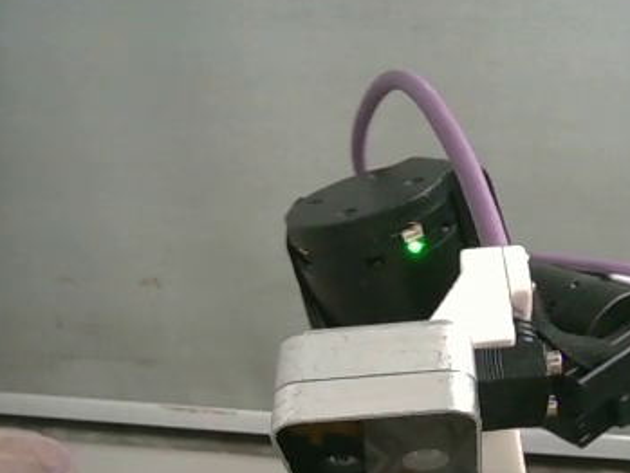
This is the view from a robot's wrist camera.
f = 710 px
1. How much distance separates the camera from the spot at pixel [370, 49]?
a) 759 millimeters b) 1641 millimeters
a
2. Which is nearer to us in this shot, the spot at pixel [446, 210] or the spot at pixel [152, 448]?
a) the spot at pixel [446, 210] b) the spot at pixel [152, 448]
a
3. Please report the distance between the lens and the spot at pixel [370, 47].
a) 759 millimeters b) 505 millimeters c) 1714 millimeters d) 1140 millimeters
a
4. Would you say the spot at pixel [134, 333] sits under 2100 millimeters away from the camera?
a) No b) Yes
b
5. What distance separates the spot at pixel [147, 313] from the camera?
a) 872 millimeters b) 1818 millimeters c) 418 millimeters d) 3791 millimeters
a
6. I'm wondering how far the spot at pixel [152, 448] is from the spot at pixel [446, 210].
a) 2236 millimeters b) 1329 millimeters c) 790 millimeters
c
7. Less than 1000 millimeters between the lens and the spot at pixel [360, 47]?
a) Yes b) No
a
